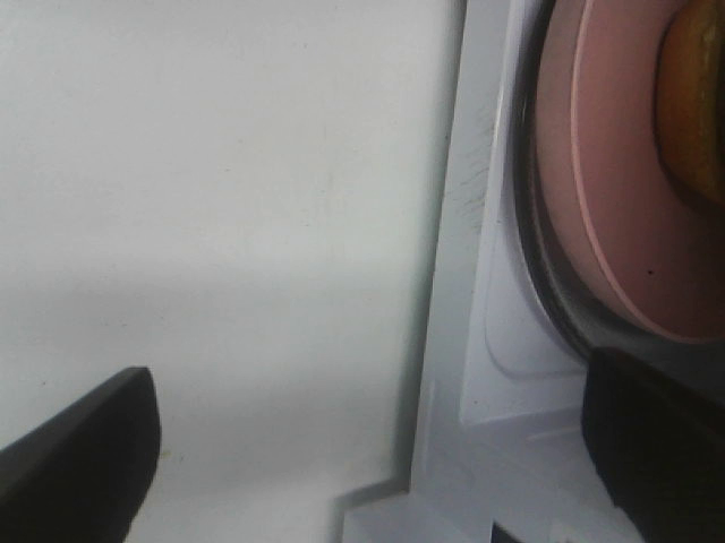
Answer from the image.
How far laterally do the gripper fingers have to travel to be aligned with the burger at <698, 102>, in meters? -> right by 0.148
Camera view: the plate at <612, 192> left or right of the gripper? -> right
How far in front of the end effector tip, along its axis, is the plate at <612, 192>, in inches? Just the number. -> 6.0
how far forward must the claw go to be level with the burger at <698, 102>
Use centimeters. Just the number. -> 15.0
